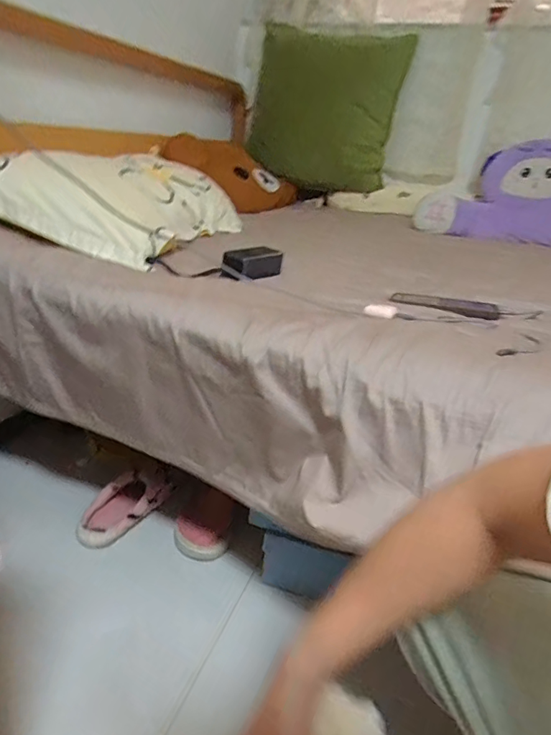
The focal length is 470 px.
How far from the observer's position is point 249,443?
0.623 metres

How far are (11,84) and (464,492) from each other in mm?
1477

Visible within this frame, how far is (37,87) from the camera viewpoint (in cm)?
125.5

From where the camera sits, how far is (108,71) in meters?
1.270

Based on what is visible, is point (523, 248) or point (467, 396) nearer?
point (467, 396)

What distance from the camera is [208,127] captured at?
1.561 meters

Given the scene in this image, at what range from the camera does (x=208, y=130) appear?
5.169 ft

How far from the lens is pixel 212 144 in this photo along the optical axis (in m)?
1.422

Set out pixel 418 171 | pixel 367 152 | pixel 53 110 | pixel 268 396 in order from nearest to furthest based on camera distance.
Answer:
pixel 268 396
pixel 53 110
pixel 367 152
pixel 418 171

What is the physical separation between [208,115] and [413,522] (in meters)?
1.556

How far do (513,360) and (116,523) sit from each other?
0.725m

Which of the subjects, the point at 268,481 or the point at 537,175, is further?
the point at 537,175

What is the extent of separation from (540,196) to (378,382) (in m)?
1.200

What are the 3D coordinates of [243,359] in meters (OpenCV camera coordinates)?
(-0.040, -0.010, 0.576)

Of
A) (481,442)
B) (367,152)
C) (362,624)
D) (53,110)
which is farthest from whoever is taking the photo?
(367,152)

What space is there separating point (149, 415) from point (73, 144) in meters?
0.723

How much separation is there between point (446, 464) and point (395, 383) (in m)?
0.102

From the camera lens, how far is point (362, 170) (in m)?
1.605

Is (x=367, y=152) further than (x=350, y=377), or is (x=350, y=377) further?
(x=367, y=152)

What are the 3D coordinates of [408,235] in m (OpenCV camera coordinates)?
(0.396, -0.390, 1.385)

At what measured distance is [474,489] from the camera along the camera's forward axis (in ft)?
1.048

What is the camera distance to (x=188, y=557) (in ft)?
2.775

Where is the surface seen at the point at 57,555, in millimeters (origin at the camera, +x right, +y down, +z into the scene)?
(-381, 329, 816)
